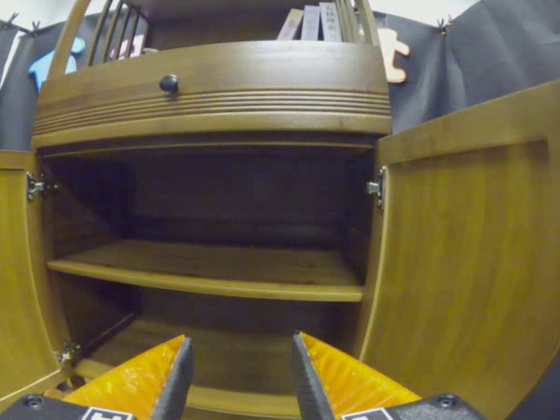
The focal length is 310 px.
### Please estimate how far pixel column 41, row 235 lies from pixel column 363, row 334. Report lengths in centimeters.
53.4 centimeters

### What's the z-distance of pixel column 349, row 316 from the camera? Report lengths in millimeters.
437 millimeters

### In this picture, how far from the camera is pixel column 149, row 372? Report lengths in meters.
0.096 meters

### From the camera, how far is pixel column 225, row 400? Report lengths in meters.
0.423 meters

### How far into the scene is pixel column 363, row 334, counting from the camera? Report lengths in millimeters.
345 millimeters

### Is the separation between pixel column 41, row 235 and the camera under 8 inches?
no

